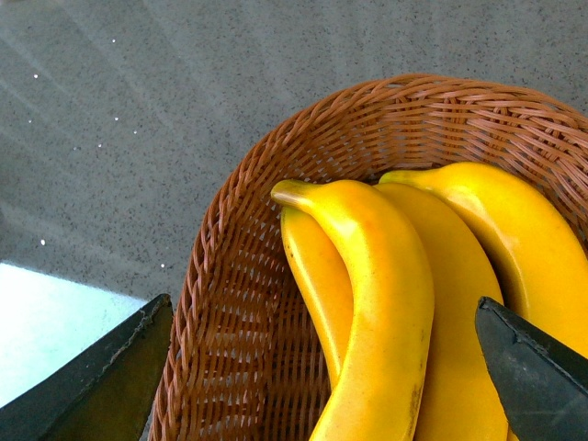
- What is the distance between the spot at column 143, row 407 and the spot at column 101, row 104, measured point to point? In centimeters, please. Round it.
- About 37cm
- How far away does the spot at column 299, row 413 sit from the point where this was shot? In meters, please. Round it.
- About 0.21m
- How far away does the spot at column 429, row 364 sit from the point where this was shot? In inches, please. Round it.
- About 6in
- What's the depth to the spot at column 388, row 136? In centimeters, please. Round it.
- About 23cm
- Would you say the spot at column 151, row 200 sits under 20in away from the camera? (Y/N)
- Y
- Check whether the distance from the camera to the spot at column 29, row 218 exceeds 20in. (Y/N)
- N
